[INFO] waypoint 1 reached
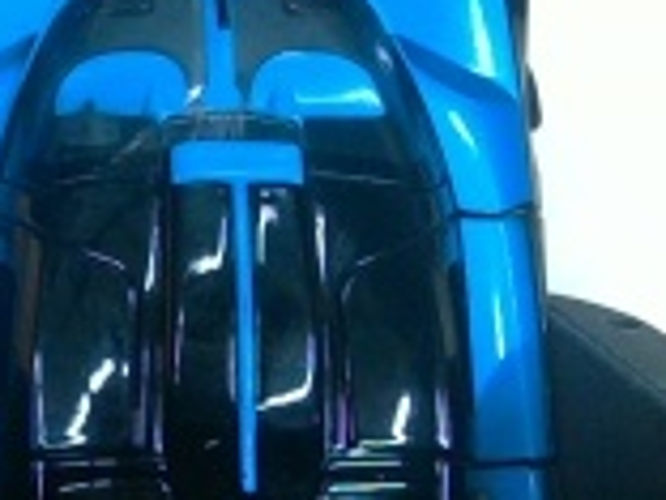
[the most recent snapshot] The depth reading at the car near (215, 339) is 8.1 centimetres.
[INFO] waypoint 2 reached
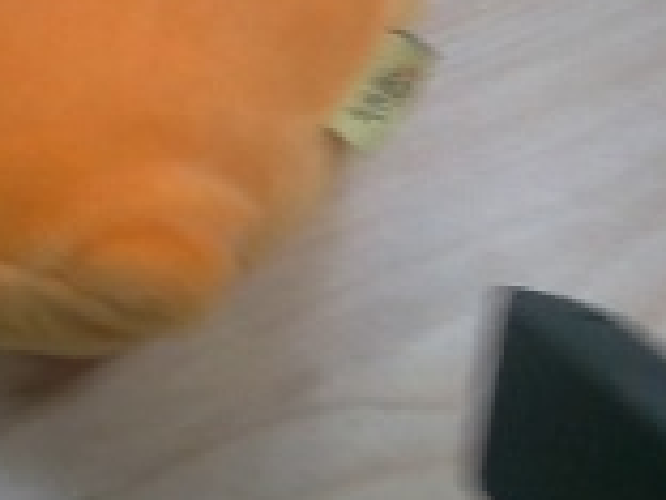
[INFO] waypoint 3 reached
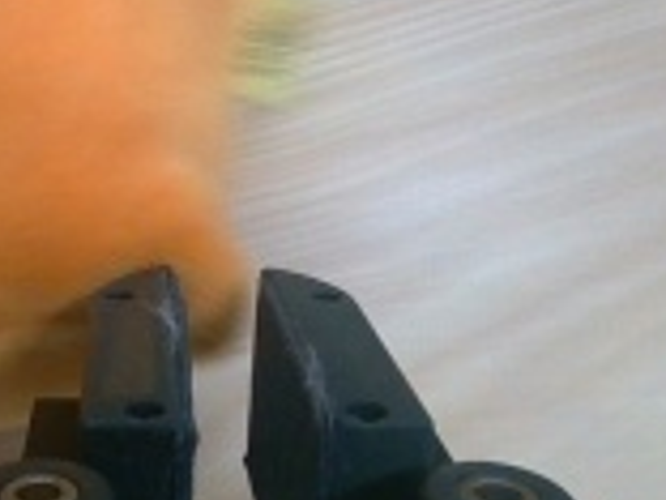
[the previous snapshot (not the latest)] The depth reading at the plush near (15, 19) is 11.3 centimetres.
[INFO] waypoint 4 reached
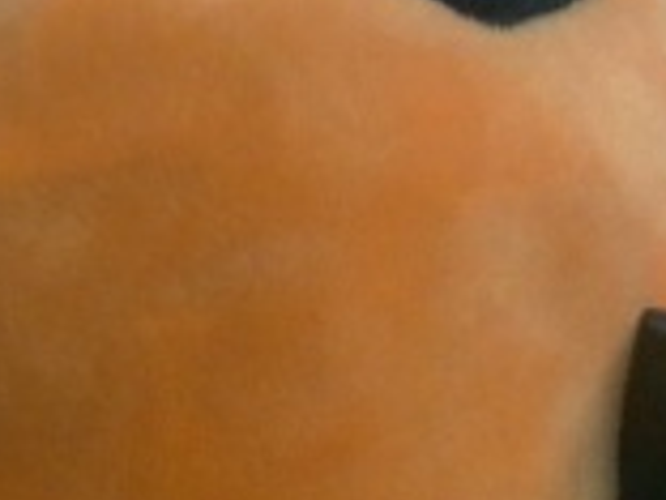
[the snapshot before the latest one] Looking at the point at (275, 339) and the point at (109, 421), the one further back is the point at (275, 339).
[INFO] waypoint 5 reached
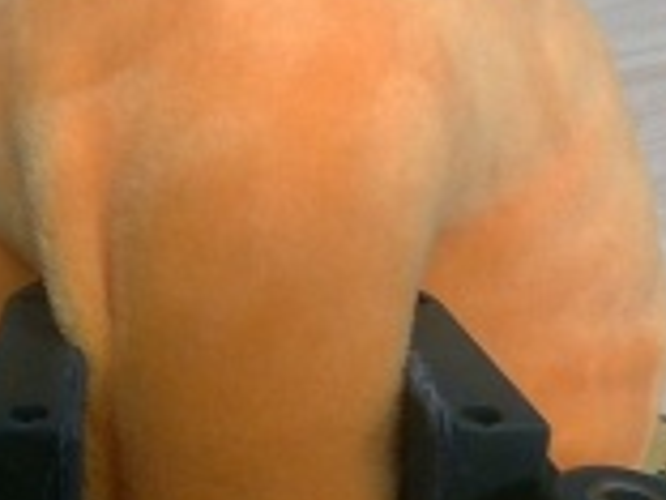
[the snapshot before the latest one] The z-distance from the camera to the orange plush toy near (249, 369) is 9.2 centimetres.
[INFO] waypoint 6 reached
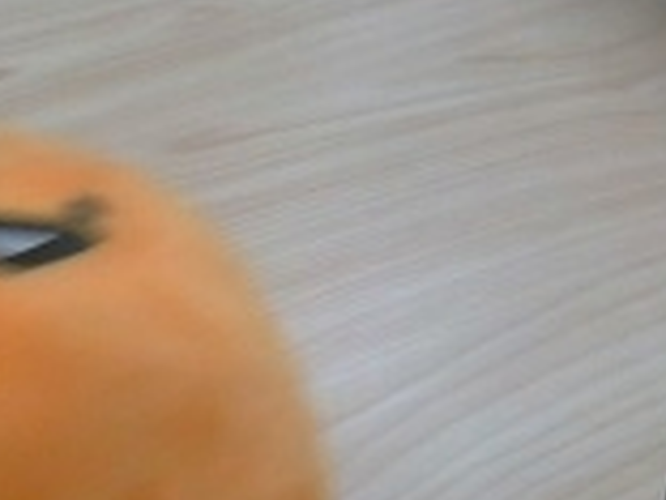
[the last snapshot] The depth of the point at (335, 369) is 25.4 centimetres.
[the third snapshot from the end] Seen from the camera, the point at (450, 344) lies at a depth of 9.9 centimetres.
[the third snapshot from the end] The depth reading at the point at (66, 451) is 8.8 centimetres.
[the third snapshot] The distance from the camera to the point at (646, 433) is 16.9 centimetres.
